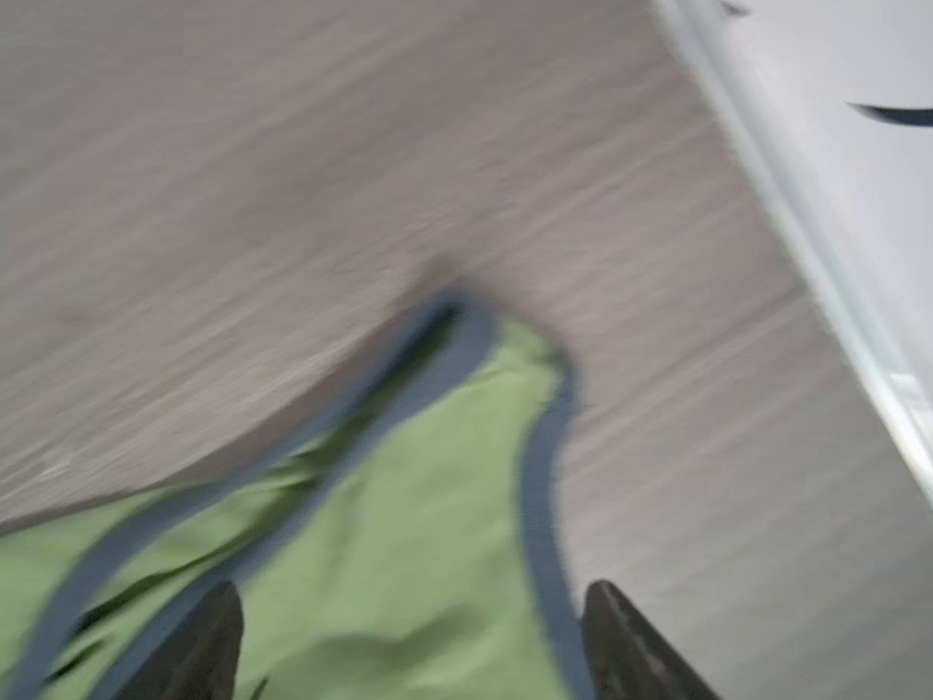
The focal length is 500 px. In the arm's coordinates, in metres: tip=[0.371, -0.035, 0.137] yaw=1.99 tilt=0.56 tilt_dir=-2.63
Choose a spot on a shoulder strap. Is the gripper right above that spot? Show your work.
Shoulder strap: pixel (430, 455)
Spot straight below the gripper: (449, 469)
Offset right in the picture ~ -0.008 m
Offset up in the picture ~ 0.006 m
Picture right, in the arm's axes = (cos(yaw), sin(yaw)) = (cos(1.99), sin(1.99)) = (-0.407, 0.913)
Picture up, in the arm's axes = (-sin(yaw), cos(yaw)) = (-0.913, -0.407)
Move = offset right * picture right + offset up * picture up = -0.008 * (-0.407, 0.913) + 0.006 * (-0.913, -0.407) = (-0.002, -0.010) m
Goal = tip + move = (0.371, -0.035) + (-0.002, -0.010) = (0.369, -0.045) m
Distance to move = sqrt((-0.002)**2 + (-0.010)**2) = 0.010 m
Lined up (within 0.02 m)? 0.010 < 0.02, so yes
